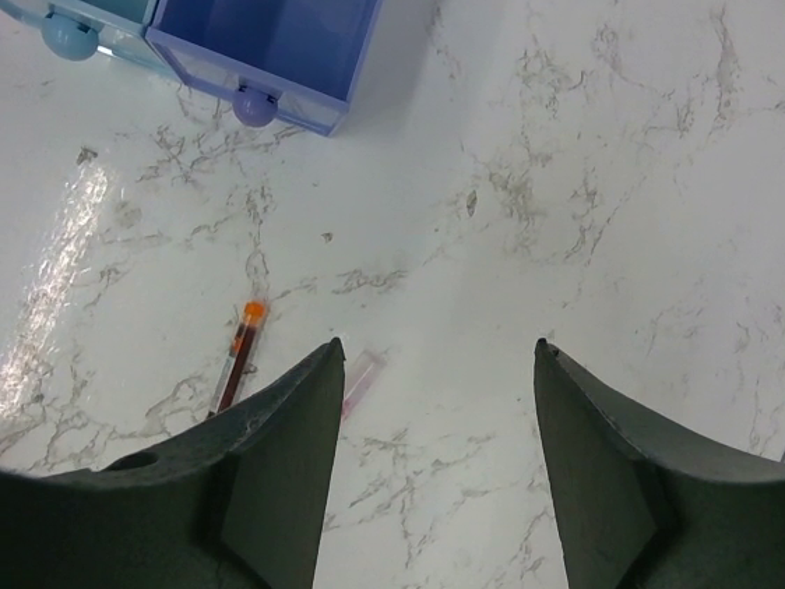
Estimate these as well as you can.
Question for the scene: gripper goes 10 centimeters ahead in its facing direction — is the purple-blue bin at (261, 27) still beyond it? Yes or no?
yes
How much lateral travel brings the tool tip in line with the purple-blue bin? Answer in centimetres. Number only. Use signs: + is right.
-8.7
